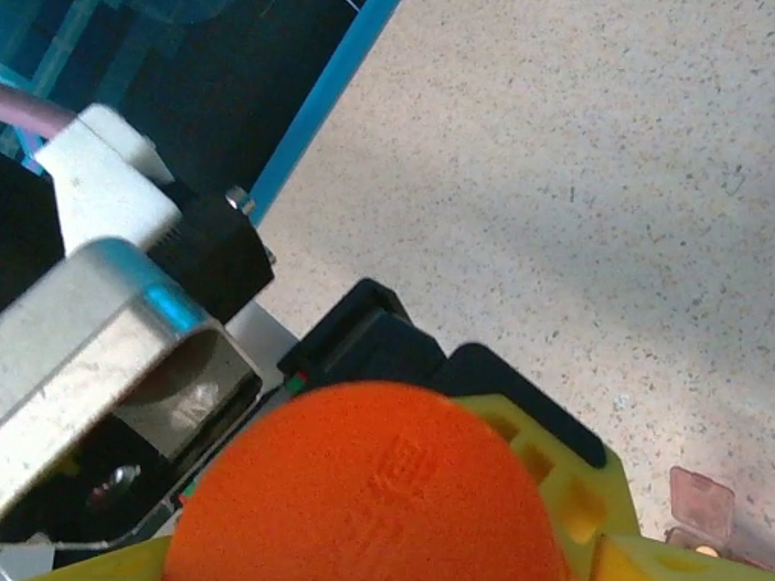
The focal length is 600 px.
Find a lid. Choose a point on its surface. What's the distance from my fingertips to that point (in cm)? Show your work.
Where the fingertips would meet: pixel (395, 564), depth: about 9.3 cm
Lid: pixel (365, 554), depth: about 7.4 cm
Forward = object depth - fingertip depth = 7.4 - 9.3 = -1.9 cm
Right of the fingertips: about -0.4 cm
Down from the fingertips: about -0.9 cm
Distance = sqrt(forward^2 + right^2 + down^2) = sqrt((-1.9)^2 + (-0.4)^2 + (-0.9)^2) = 2.1 cm
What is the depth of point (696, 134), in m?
0.369
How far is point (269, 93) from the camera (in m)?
0.694
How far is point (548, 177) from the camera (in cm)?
43.2
